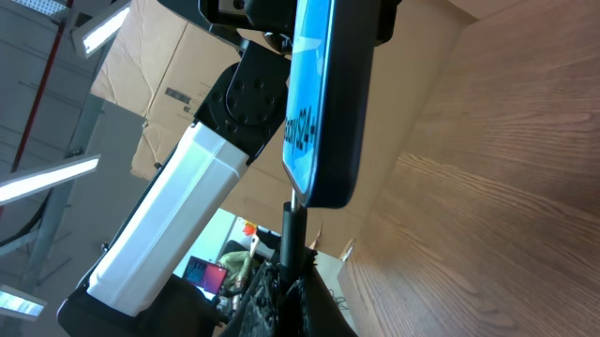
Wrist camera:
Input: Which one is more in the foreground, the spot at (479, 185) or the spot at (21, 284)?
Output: The spot at (479, 185)
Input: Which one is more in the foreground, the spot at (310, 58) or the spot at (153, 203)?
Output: The spot at (310, 58)
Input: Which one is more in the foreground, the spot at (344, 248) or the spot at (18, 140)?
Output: The spot at (344, 248)
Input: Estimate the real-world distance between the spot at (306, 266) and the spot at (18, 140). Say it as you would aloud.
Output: Three hundred fifty-eight centimetres
